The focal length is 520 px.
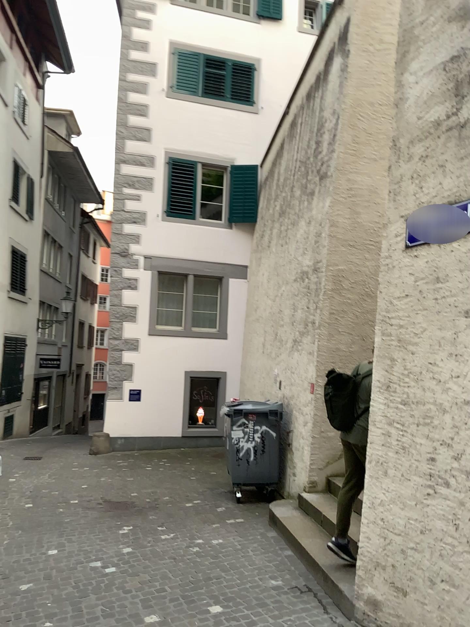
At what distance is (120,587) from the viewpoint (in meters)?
4.24

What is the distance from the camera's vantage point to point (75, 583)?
171 inches

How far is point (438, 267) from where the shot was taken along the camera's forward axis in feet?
10.9

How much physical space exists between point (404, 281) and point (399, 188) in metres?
0.70

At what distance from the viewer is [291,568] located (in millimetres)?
4480

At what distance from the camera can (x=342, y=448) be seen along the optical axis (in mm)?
4391

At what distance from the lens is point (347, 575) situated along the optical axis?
3.99 metres

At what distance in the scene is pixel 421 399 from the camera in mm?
3305

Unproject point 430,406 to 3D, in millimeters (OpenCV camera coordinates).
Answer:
(1201, 584, 3223)

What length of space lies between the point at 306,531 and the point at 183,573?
114 centimetres

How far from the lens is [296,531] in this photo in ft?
15.6

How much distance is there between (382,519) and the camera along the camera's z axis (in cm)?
347

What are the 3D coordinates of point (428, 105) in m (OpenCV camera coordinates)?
(1.32, -1.41, 3.59)

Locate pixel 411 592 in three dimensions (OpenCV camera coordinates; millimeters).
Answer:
(1064, 1706, 3176)
